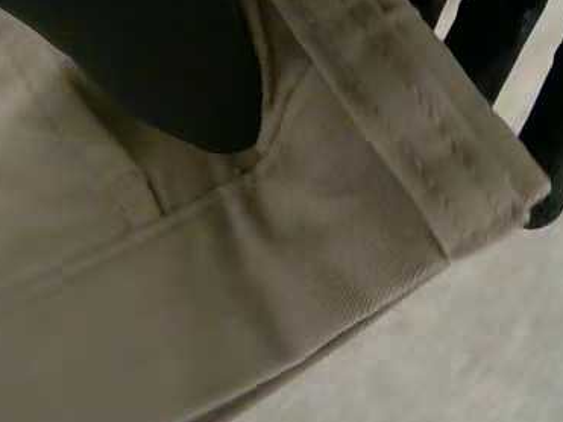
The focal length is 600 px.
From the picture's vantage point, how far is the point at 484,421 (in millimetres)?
595

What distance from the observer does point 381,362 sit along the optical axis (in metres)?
0.634

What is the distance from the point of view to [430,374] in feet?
2.026

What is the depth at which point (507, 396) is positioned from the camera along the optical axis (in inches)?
23.33

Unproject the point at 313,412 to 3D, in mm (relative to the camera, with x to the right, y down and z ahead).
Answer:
(35, 216, 645)

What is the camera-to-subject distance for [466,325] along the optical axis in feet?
2.021

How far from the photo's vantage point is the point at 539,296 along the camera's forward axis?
0.600 meters

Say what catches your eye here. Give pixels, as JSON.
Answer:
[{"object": "waistband", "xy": [96, 337]}]

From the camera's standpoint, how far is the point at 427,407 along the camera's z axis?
613mm

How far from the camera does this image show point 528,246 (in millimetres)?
612
